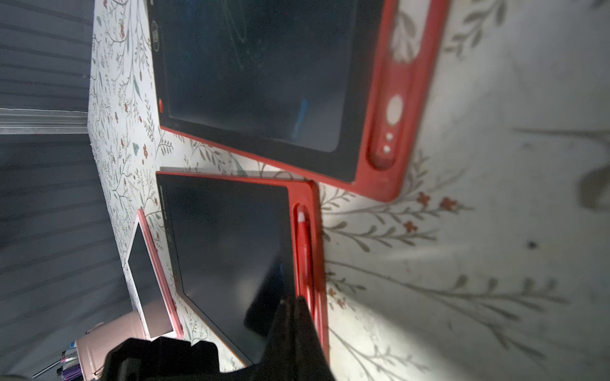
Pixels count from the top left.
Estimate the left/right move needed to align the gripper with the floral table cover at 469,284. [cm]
5.2 centimeters right
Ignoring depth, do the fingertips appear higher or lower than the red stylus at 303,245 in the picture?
Lower
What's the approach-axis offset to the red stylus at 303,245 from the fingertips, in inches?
Around 0.7 inches
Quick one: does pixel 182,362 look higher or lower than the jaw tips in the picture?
Lower
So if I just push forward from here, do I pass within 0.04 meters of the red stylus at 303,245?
Yep
